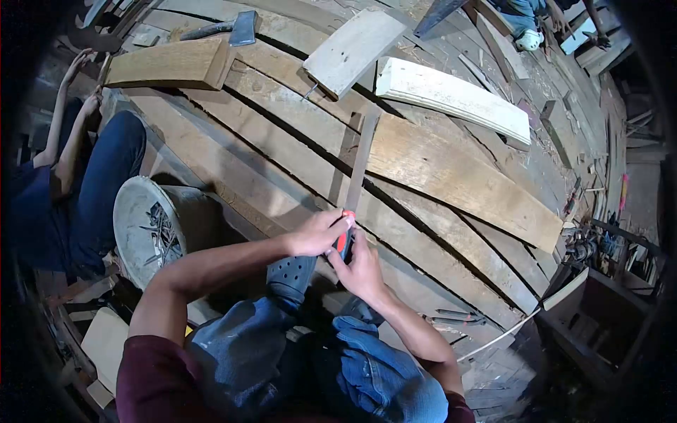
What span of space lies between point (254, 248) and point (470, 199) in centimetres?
41.8

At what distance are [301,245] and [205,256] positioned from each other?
6.04 inches

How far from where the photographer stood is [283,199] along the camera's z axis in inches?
17.90

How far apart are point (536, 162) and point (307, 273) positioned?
894 millimetres

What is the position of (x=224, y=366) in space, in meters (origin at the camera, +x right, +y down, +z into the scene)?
(-0.116, 0.154, 0.147)

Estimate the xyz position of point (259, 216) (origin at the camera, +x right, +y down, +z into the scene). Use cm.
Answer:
(-23.7, 2.0, 58.0)

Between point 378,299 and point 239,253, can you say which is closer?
point 239,253

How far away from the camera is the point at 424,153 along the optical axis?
14.93 inches

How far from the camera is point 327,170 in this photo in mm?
452

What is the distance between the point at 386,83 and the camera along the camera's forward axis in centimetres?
38.8

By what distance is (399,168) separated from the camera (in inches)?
15.02

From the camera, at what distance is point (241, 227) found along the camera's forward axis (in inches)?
20.24

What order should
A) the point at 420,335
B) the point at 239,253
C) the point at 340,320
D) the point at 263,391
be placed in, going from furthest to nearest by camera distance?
1. the point at 340,320
2. the point at 420,335
3. the point at 239,253
4. the point at 263,391

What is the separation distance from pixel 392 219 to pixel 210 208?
1.429ft

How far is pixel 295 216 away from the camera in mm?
460

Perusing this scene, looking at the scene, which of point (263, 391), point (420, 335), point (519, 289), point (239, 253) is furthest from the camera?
point (519, 289)

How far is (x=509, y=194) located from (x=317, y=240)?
44.5 centimetres

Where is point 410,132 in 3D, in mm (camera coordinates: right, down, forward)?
(125, -145, 375)

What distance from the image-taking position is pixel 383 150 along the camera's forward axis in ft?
1.24

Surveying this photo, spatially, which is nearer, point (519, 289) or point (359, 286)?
point (359, 286)

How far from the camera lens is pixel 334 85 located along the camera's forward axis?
364 millimetres

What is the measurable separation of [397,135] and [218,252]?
0.36 meters
